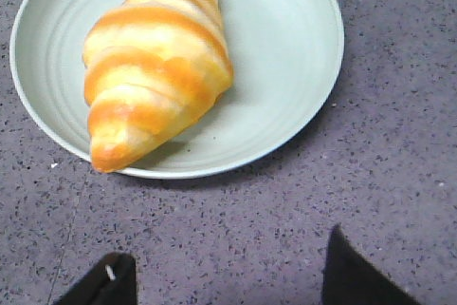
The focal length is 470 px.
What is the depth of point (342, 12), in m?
0.323
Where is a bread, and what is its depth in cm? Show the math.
Location: (156, 57)
Edge pixels: (85, 80), (227, 53)
Span in the image = sqrt((227 - 85)^2 + (80 - 53)^2) = 145 px
Physical span ≈ 7.6 cm
Depth = focal length * physical span / span in the image = 470 * 7.6 / 145 = 24.6 cm
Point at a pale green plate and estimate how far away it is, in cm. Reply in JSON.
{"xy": [279, 5], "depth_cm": 31.6}
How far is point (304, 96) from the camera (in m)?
0.274
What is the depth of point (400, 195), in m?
0.261
